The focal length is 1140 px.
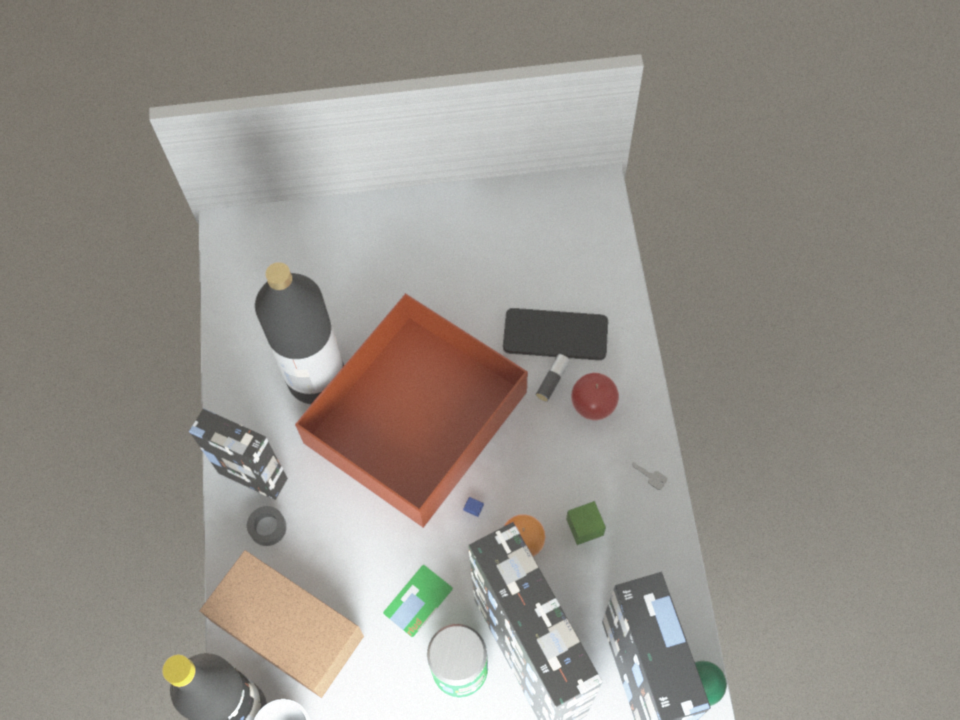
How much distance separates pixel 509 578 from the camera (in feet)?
4.13

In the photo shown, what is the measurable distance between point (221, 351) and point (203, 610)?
0.41 meters

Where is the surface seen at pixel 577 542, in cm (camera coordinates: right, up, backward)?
(13.2, -24.7, -154.2)

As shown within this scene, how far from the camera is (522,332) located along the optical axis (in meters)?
1.69

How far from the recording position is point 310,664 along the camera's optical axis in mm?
1430

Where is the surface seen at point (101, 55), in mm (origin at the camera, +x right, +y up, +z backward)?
(-955, 768, -2871)

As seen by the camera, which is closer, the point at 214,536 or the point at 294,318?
the point at 294,318

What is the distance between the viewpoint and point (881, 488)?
234.8cm

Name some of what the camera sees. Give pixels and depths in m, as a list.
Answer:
- box (531,627): 1.237 m
- bottle (211,689): 1.266 m

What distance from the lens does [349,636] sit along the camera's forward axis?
4.738 feet

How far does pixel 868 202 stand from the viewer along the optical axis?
8.660ft

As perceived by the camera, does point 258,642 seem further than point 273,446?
No

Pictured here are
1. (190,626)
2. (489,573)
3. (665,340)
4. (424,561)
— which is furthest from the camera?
(665,340)

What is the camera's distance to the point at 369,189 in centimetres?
180.1

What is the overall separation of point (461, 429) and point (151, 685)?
3.279ft

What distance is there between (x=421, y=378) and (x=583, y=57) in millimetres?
1450

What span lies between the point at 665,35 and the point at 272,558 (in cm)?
185.5

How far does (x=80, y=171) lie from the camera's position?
272.3 centimetres
